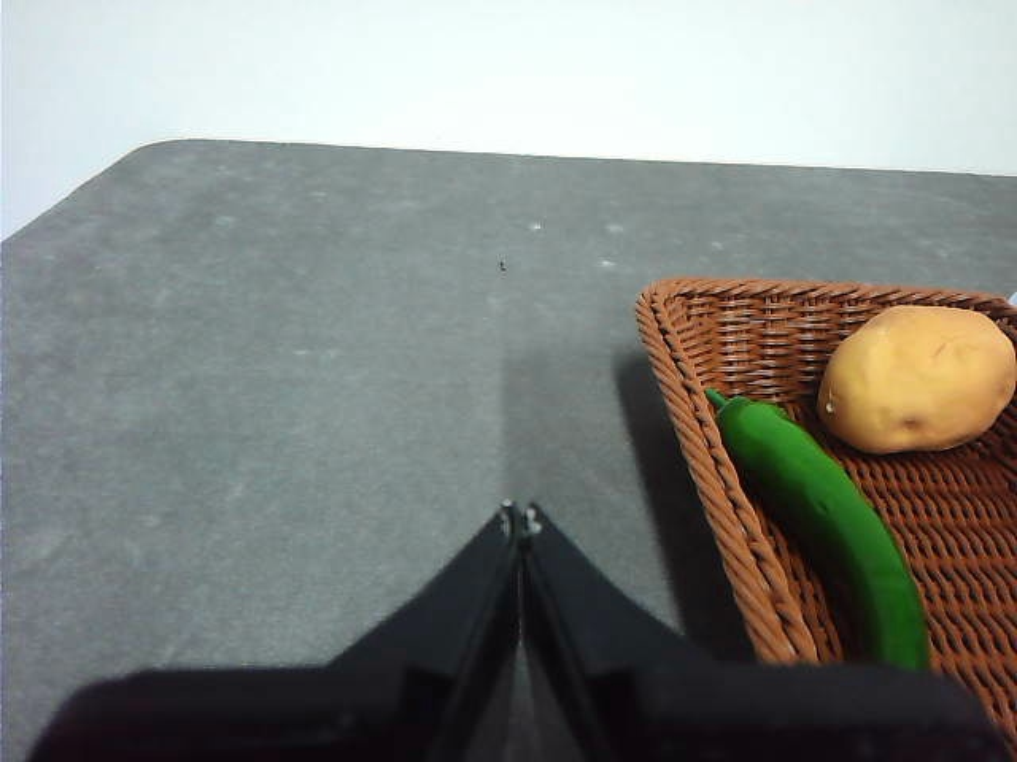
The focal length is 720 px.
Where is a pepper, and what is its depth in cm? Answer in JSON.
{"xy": [827, 515], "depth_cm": 25.5}
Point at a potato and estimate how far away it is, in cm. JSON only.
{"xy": [917, 380], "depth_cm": 29.4}
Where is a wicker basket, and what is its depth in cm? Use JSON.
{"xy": [699, 413], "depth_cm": 26.5}
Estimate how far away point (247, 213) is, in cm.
55.4
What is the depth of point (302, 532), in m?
0.28
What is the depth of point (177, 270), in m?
0.47
